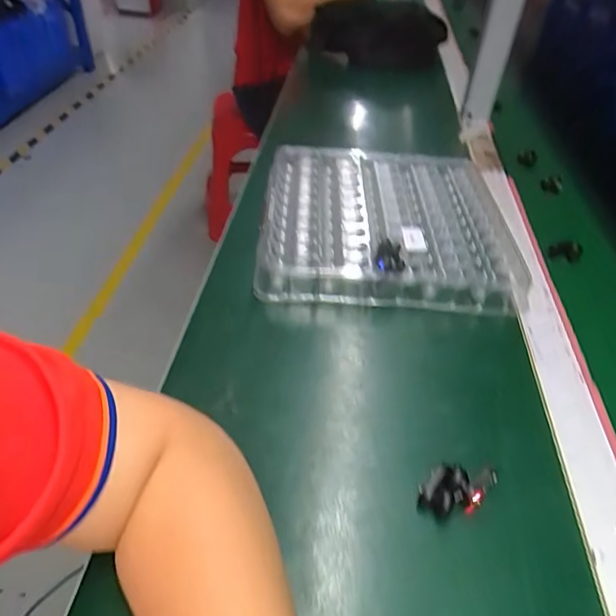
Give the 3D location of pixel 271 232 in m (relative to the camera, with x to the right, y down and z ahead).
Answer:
(-0.036, -0.076, 0.505)

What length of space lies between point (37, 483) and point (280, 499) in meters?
0.165

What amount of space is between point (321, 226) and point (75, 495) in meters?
0.365

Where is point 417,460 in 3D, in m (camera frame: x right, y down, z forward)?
(0.076, 0.106, 0.351)

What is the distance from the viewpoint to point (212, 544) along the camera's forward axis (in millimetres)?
233

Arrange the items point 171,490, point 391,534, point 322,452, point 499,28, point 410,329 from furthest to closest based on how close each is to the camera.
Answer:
point 499,28, point 410,329, point 322,452, point 391,534, point 171,490

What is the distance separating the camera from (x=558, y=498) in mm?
338

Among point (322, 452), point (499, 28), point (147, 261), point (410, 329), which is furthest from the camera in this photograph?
point (147, 261)

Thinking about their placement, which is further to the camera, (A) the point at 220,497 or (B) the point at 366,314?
(B) the point at 366,314

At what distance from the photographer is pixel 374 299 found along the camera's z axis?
1.536 ft

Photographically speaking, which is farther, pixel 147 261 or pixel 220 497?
pixel 147 261

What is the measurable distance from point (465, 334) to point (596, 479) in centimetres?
15.1

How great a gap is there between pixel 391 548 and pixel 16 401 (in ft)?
0.755

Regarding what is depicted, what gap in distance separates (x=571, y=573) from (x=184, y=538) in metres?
0.235

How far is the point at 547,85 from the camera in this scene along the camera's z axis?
89.2 cm

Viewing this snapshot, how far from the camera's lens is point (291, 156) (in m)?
0.624

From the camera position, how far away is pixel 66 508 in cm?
21.2

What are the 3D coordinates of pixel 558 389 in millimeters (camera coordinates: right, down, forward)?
(202, 66, 406)

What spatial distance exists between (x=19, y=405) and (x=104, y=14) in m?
2.189

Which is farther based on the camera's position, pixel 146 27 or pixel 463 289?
pixel 146 27

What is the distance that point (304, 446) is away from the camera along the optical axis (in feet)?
1.183

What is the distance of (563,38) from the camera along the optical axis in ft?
2.722

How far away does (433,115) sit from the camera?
140.8cm
